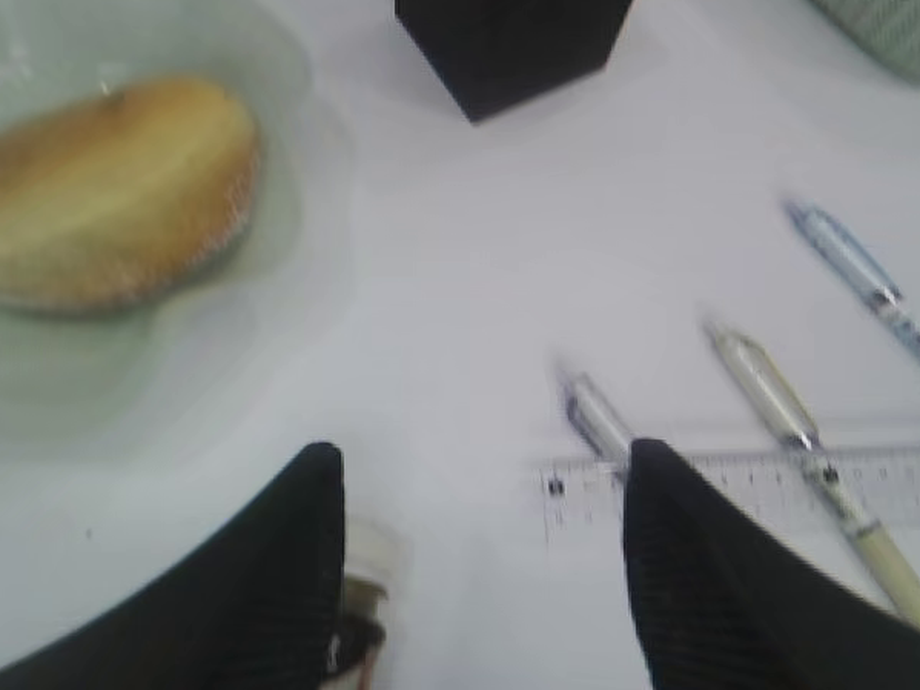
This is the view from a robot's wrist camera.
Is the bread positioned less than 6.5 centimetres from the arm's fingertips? no
